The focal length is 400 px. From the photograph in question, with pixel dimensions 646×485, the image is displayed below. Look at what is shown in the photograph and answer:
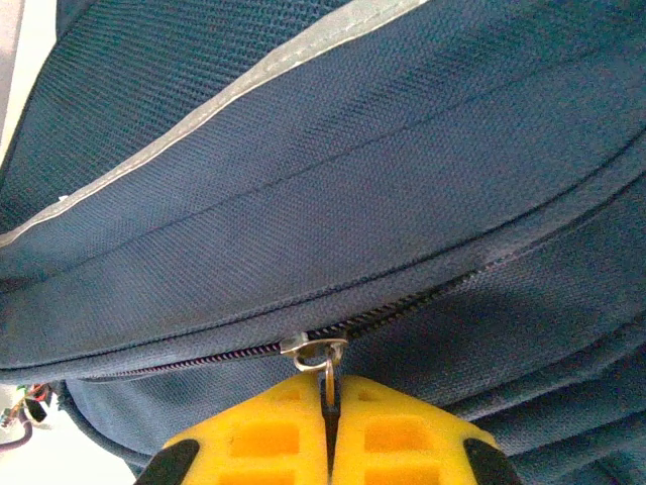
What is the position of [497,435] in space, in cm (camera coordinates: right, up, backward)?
(3.9, -4.2, -8.8)

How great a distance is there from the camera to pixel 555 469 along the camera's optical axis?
90 mm

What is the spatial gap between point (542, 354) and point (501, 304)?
0.01 metres

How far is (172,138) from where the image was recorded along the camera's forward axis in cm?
10.0

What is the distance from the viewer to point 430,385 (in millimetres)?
88

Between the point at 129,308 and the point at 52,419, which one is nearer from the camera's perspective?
the point at 129,308

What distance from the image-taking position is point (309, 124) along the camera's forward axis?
8.5 cm

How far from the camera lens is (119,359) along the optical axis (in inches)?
4.00

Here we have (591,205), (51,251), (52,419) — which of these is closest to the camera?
(591,205)

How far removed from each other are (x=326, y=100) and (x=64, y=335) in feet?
0.34

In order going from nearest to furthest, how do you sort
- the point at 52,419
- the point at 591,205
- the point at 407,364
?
the point at 591,205
the point at 407,364
the point at 52,419

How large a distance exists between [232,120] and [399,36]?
0.04 m

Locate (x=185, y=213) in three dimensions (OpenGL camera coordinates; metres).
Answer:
(-0.035, 0.008, -0.101)

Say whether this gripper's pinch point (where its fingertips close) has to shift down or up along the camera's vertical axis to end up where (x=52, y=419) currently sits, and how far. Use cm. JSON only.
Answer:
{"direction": "down", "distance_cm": 14.6}

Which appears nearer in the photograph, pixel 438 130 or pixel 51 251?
pixel 438 130

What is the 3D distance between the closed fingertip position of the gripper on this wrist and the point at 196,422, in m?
0.05

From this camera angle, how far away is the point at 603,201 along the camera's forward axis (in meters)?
0.07

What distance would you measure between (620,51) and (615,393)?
2.60 inches

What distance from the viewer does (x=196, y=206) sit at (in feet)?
0.33

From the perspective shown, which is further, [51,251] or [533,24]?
[51,251]

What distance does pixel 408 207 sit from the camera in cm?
7.6

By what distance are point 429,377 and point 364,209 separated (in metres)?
0.04

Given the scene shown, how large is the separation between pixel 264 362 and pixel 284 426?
1.32 inches

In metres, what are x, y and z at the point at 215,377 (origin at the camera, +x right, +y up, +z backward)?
(-0.030, -0.037, -0.112)

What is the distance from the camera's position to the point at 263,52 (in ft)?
0.29

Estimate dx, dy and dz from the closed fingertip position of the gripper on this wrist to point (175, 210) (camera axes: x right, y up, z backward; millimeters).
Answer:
(-39, 45, -9)

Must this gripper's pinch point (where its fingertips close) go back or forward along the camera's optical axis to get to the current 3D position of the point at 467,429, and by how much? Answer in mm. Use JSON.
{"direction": "back", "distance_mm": 27}
